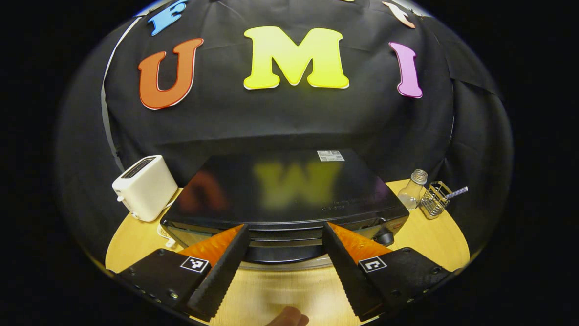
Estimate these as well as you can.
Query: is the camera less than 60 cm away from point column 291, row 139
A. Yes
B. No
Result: A.
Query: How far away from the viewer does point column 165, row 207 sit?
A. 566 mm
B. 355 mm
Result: B.
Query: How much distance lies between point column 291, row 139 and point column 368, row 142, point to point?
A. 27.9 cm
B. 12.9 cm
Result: A.
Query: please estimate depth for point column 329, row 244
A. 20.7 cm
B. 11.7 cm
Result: B.
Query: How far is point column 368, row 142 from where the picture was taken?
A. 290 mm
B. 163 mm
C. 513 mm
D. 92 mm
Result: C.
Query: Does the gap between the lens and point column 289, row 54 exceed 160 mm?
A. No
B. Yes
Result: B.
